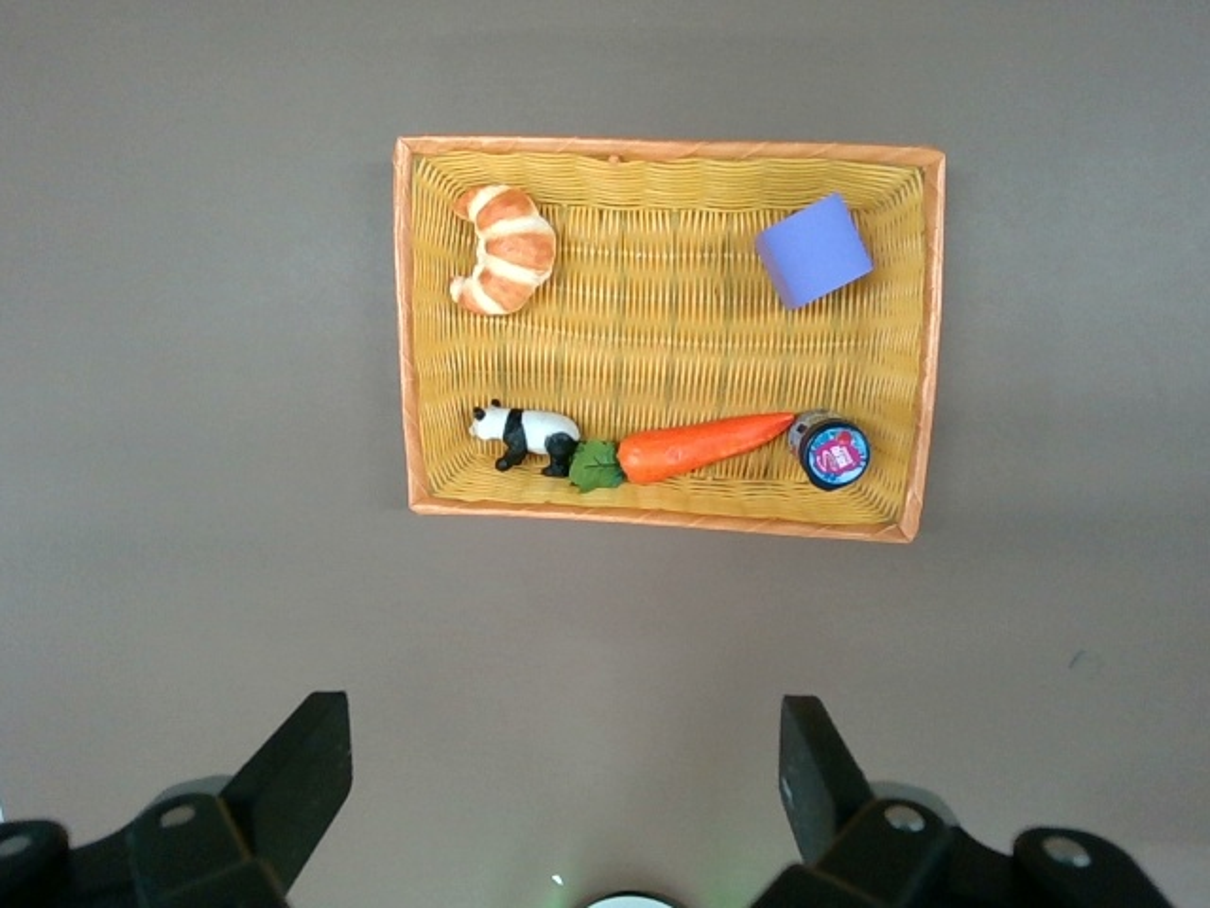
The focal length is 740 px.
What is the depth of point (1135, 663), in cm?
61.7
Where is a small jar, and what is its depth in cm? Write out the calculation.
Location: (829, 445)
Edges: (800, 464), (859, 430)
Span in the image = sqrt((859 - 800)**2 + (464 - 430)**2) = 68 px
Physical span ~ 4.8 cm
Distance from the camera = focal length * physical span / span in the image = 740 * 4.8 / 68 = 52.2 cm
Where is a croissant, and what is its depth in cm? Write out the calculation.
Location: (515, 250)
Edges: (500, 315), (506, 189)
Span in the image = sqrt((506 - 500)**2 + (315 - 189)**2) = 126 px
Physical span ~ 9.5 cm
Distance from the camera = focal length * physical span / span in the image = 740 * 9.5 / 126 = 55.8 cm
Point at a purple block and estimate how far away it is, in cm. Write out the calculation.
Location: (813, 254)
Edges: (769, 274), (856, 230)
Span in the image = sqrt((856 - 769)**2 + (274 - 230)**2) = 97 px
Physical span ~ 6.6 cm
Distance from the camera = focal length * physical span / span in the image = 740 * 6.6 / 97 = 50.4 cm
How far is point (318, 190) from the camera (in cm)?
60.7
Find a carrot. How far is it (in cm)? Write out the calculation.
Location: (653, 454)
Edges: (619, 461), (780, 434)
Span in the image = sqrt((780 - 619)**2 + (461 - 434)**2) = 163 px
Physical span ~ 13.1 cm
Distance from the camera = focal length * physical span / span in the image = 740 * 13.1 / 163 = 59.5 cm
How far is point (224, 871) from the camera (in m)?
0.087
